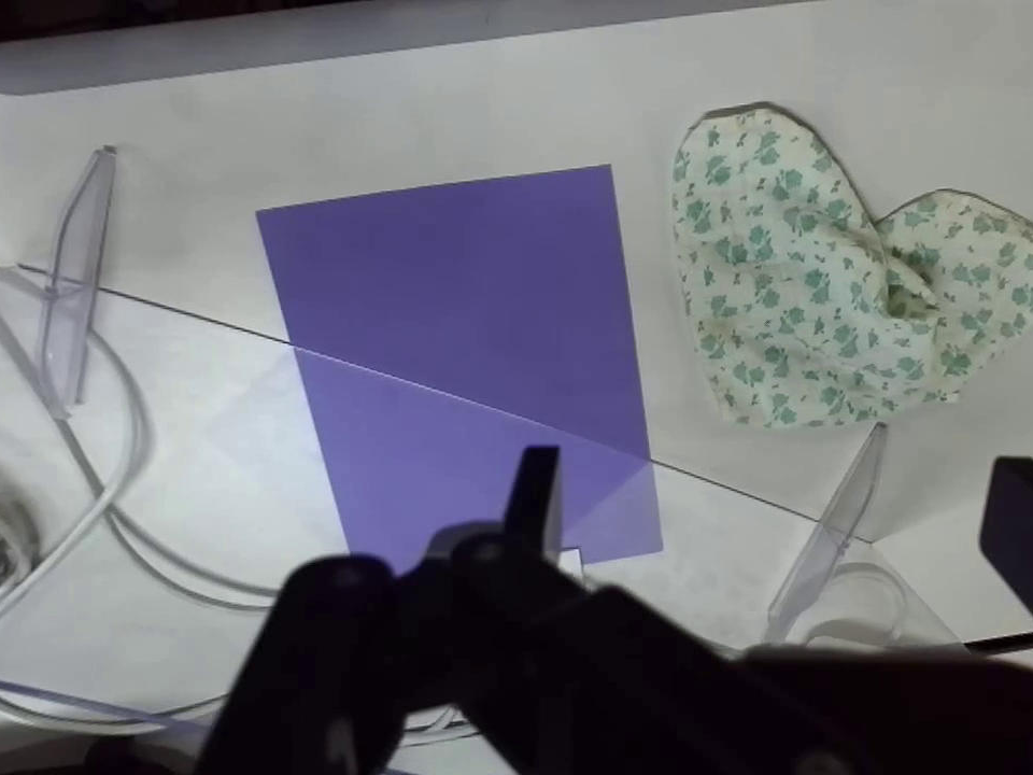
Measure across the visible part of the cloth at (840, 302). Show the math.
Physical size ≈ 27.6 cm
Opposite edges: (672, 229), (983, 364)
Apparent size = √((983 − 672)² + (364 − 229)²) = 339 px
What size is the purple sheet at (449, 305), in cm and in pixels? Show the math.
Physical size ≈ 26.8 cm
Opposite edges: (433, 187), (479, 518)
Apparent size = √((479 − 433)² + (518 − 187)²) = 334 px
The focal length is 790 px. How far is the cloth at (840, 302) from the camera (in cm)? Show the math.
Distance = focal length × physical size ÷ apparent size = 790 × 27.6 ÷ 339 = 64.3 cm
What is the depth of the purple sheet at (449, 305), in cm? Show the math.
Distance = focal length × physical size ÷ apparent size = 790 × 26.8 ÷ 334 = 63.4 cm
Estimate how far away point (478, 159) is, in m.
0.569
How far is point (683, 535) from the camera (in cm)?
67.8
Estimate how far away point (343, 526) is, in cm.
64.9
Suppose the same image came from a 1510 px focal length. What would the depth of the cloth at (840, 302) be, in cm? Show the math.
Distance = focal length × physical size ÷ apparent size = 1510 × 27.6 ÷ 339 = 122.9 cm
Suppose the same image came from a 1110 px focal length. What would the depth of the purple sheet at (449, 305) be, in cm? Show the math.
Distance = focal length × physical size ÷ apparent size = 1110 × 26.8 ÷ 334 = 89.1 cm
